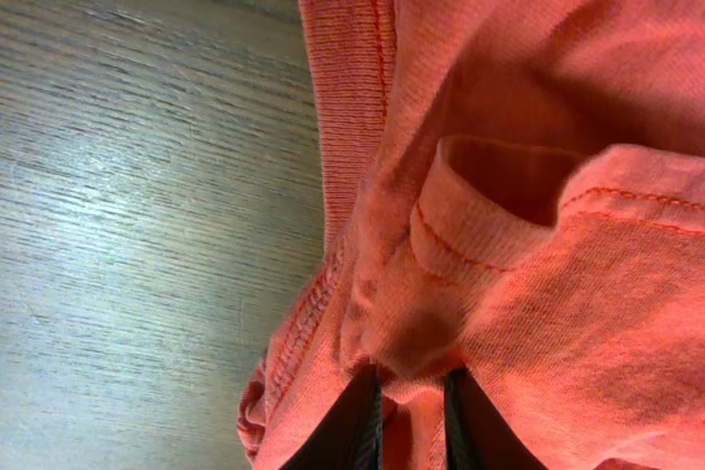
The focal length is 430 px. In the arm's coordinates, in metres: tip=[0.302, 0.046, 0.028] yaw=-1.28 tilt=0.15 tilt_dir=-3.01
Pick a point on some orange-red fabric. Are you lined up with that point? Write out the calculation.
Orange-red fabric: pixel (579, 144)
Where the gripper would land: (413, 376)
Gap right in the image ≈ 0.037 m
Gap up in the image ≈ 0.045 m
Image right, in the arm's axes = (cos(yaw), sin(yaw)) = (cos(-1.28), sin(-1.28)) = (0.287, -0.958)
Image up, in the arm's axes = (-sin(yaw), cos(yaw)) = (0.958, 0.287)
Move = gap right × image right + gap up × image up = 0.037 × (0.287, -0.958) + 0.045 × (0.958, 0.287) = (0.054, -0.023) m
Target = tip + move = (0.302, 0.046) + (0.054, -0.023) = (0.356, 0.023) m
Length of the move = √(0.054² + (-0.023)²) = 0.059 m
Lined up (within 0.02 m)? 0.059 ≥ 0.02, so no
